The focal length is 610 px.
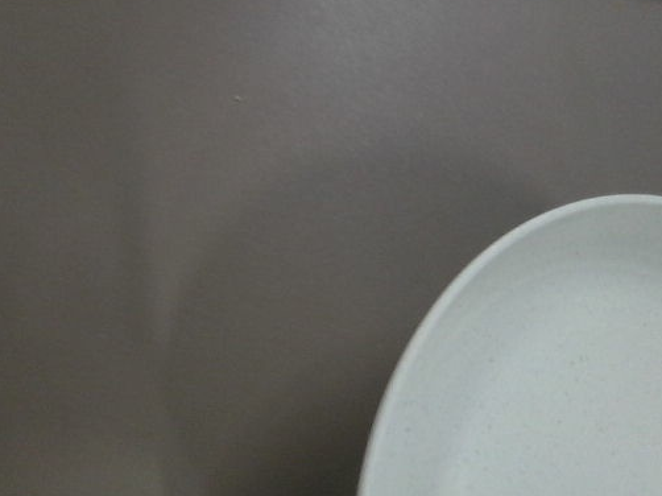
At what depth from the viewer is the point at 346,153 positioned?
0.748 ft

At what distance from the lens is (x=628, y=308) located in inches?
8.47

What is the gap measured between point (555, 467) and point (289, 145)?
0.467 feet

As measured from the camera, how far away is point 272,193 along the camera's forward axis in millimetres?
217

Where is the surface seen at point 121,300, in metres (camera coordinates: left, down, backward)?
(0.068, 0.017, -0.198)

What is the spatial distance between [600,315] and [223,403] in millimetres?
131

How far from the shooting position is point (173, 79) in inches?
8.40

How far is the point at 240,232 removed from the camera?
8.37 inches

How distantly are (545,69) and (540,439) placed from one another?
153 mm

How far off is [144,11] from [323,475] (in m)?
0.174

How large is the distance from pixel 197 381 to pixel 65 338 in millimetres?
44

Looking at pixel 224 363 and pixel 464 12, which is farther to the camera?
pixel 464 12

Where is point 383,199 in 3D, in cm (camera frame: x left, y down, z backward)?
(-1.9, -1.8, -23.0)

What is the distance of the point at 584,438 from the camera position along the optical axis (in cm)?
21.1

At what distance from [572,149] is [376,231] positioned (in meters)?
0.098

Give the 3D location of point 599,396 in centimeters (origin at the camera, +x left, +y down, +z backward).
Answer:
(-9.2, 5.1, -21.3)

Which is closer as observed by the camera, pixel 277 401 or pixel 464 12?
pixel 277 401

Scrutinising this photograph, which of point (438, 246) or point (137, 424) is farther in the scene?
point (438, 246)

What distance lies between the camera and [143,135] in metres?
0.208

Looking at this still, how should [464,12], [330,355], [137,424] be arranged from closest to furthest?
1. [137,424]
2. [330,355]
3. [464,12]

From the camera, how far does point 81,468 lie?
18.7 centimetres

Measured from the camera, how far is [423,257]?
0.233m

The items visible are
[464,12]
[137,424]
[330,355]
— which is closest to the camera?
[137,424]
